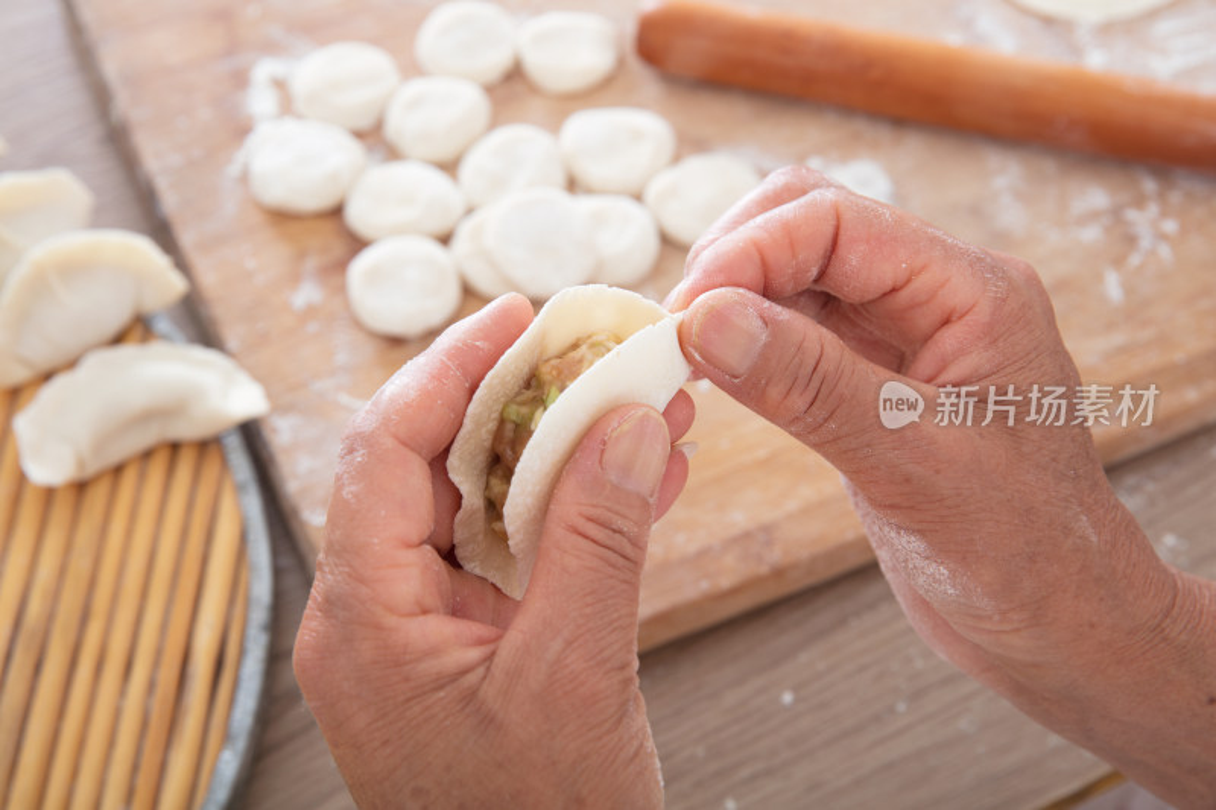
Prompt: wondering how long the white dough ball at <403, 201> is
Measure in millimetres.
Response: ~39 mm.

Prompt: How far does the camera sit from the dumpling filling at <532, 414>? Measure in millimetres.
Response: ~328 mm.

